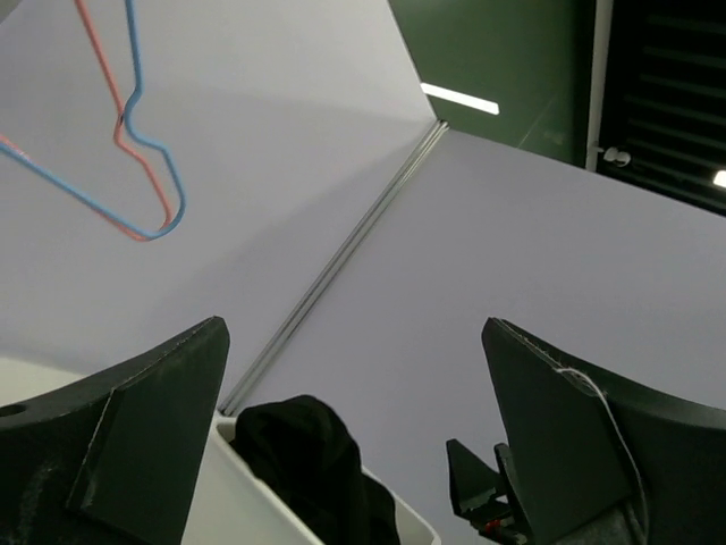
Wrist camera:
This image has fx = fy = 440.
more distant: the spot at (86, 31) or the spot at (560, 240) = the spot at (560, 240)
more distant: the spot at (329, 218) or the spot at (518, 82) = the spot at (518, 82)
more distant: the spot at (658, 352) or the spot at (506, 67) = the spot at (506, 67)
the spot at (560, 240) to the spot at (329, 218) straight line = 20.8 inches
